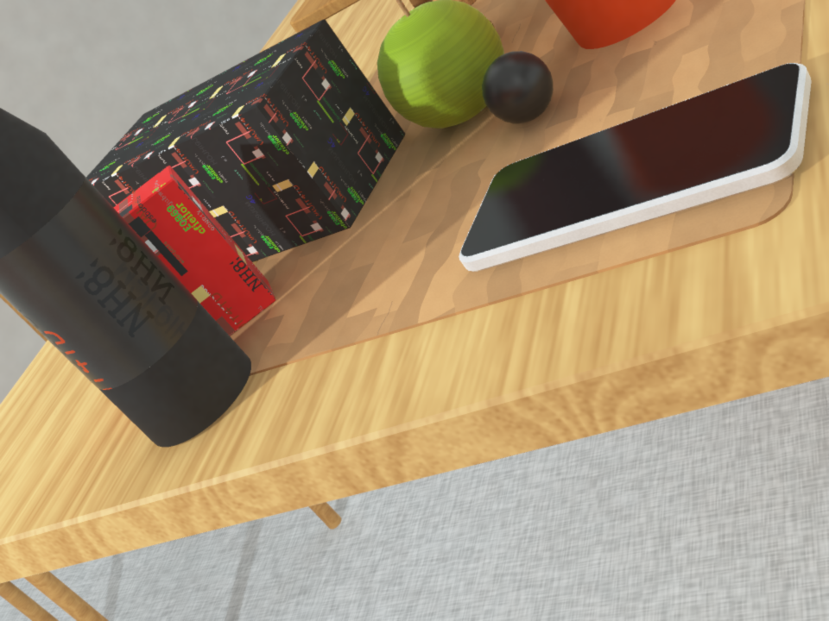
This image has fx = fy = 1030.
Measured in 3D, the distance from the box at <267, 144> to the point at <530, 231> is seventeen centimetres.
Straight-line distance, the ball at <517, 87> to the phone at <645, 168>: eleven centimetres.
Out of the phone at <645, 168> and the box at <267, 144>, the one further from the camera is the box.
The photo places the ball at <517, 87> at a depth of forty-nine centimetres.
Seen from the camera, of the point at <779, 401> and the point at <743, 181> the further one is the point at <779, 401>.
A string stretched from the point at <228, 519> to the point at <743, 181> would measure twenty-five centimetres.
The point at <530, 231> sits forty-one centimetres from the camera.
